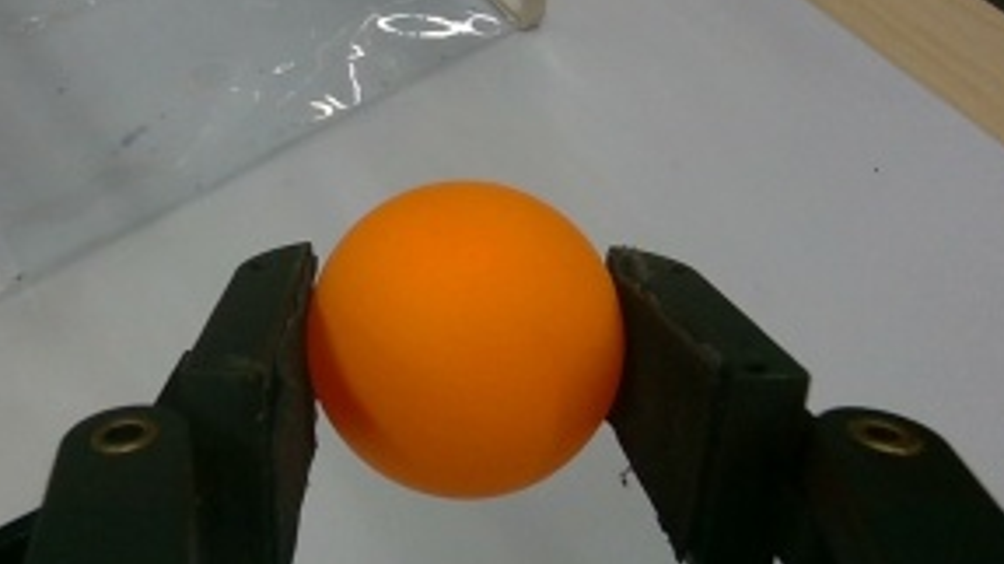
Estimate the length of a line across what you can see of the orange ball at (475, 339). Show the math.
True size ~ 3.5 cm
Endpoints: (309, 339), (620, 339)
Apparent size = 620 - 309 = 311 px
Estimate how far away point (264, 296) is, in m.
0.086
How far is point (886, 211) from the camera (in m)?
0.266
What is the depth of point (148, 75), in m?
0.286
